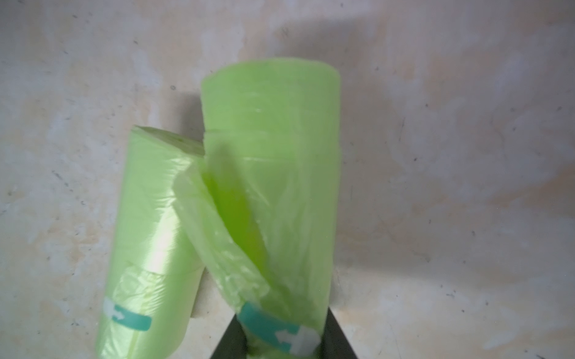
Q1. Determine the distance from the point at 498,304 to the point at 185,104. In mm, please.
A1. 209

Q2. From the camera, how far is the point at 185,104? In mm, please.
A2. 129

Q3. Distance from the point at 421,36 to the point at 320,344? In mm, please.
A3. 133

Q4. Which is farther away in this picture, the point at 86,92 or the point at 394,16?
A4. point at 86,92

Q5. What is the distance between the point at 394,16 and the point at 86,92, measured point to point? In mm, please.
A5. 193

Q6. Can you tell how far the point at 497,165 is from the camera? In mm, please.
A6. 103

